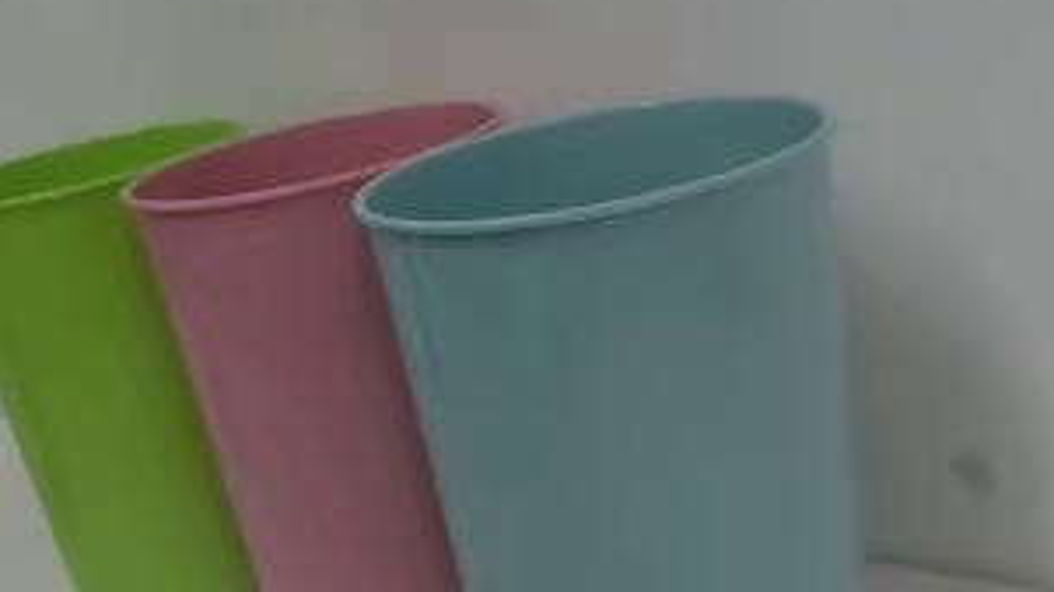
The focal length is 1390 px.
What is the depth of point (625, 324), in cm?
40.8
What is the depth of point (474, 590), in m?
0.500
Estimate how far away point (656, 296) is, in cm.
40.4
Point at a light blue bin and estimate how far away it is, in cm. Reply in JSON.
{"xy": [635, 390], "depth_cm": 41.8}
